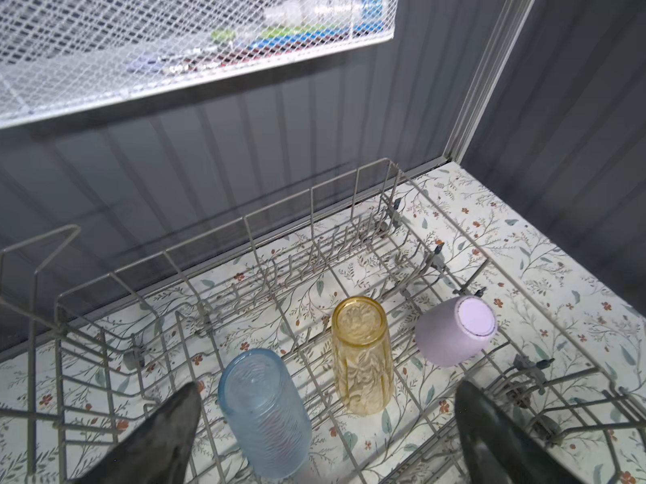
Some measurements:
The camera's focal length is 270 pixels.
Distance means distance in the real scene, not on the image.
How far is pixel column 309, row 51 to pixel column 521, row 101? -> Approx. 0.539 meters
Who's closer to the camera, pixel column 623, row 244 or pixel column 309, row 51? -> Pixel column 309, row 51
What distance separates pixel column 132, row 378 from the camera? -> Approx. 0.421 meters
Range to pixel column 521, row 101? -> Approx. 0.565 meters
